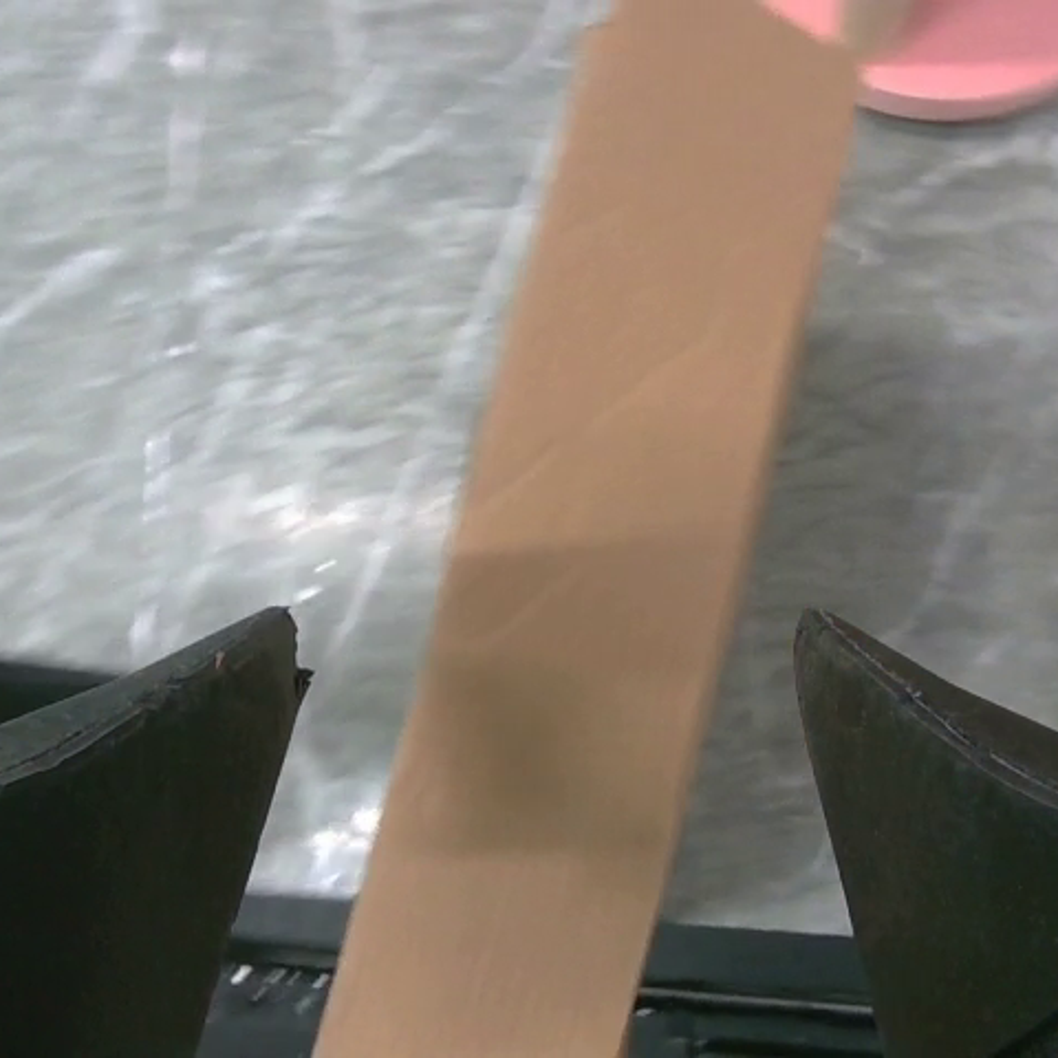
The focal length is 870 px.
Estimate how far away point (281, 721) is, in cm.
14.1
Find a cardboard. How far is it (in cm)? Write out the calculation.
Location: (633, 424)
Edges: (461, 508), (741, 582)
Size in the image = sqrt((741 - 461)^2 + (582 - 508)^2) = 290 px
Actual size ≈ 6.0 cm
Distance from the camera = focal length * actual size / size in the image = 870 * 6.0 / 290 = 18.0 cm
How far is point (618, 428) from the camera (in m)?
0.18
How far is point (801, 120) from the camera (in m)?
0.19
